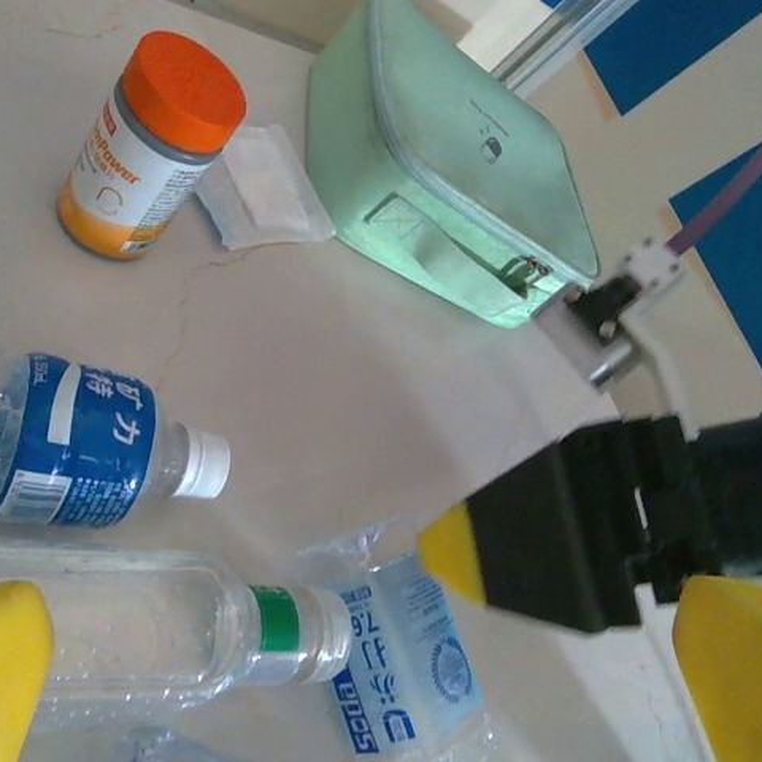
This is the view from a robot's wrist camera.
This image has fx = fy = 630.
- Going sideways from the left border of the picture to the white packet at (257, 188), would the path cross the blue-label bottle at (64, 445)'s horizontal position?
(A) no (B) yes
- (B) yes
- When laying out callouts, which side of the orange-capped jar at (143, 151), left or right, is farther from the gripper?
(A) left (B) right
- (A) left
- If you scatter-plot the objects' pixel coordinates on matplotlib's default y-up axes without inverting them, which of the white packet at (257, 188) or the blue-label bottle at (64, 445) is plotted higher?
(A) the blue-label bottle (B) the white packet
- (A) the blue-label bottle
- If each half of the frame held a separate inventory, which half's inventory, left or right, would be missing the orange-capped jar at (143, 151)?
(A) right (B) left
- (A) right
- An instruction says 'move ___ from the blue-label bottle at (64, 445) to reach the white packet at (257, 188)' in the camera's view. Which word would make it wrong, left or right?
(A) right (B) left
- (B) left
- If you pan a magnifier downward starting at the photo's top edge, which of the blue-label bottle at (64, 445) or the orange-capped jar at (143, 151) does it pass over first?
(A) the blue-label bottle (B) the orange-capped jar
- (B) the orange-capped jar
